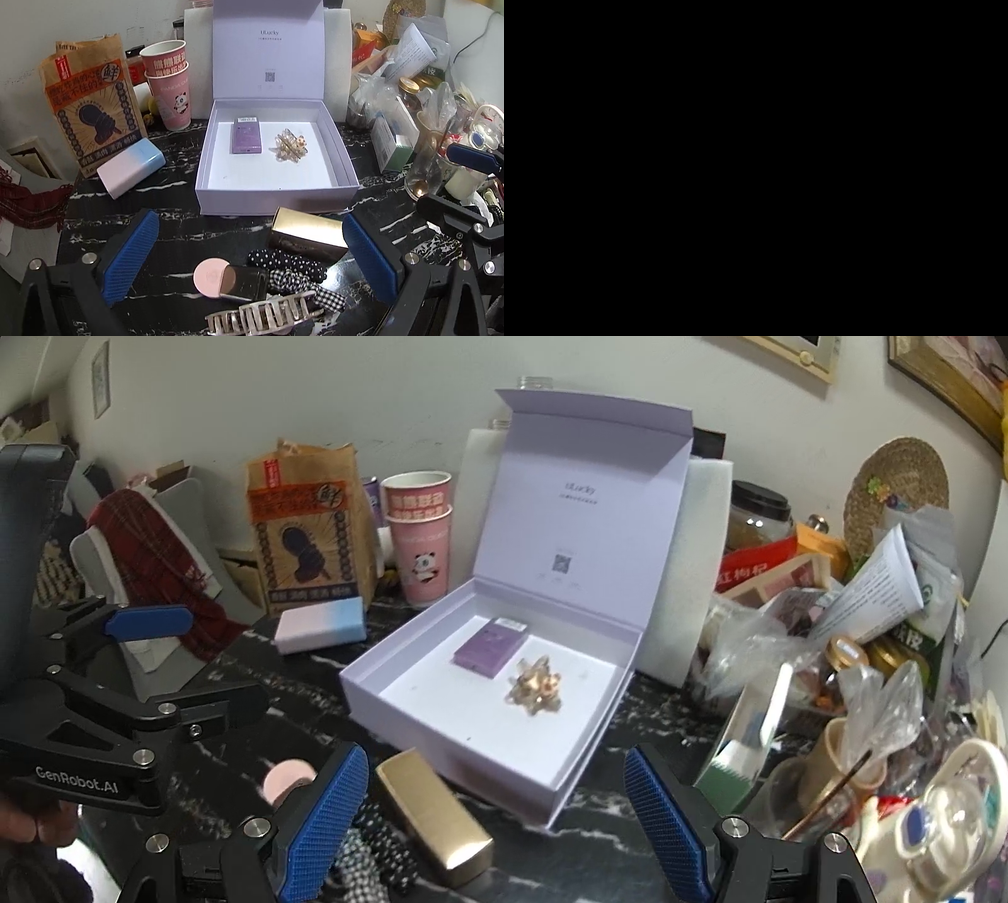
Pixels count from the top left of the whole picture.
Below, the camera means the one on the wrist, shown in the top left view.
**Question:** Tell me the width of the small purple box seen at (247, 134) in the real world. Report lengths in centimeters.
**Answer:** 5.3 cm.

**Question:** How wide does the hand have to open to take the gold flower-shaped hair clip seen at (290, 145)? Report lengths in centimeters.
**Answer:** 5.3 cm.

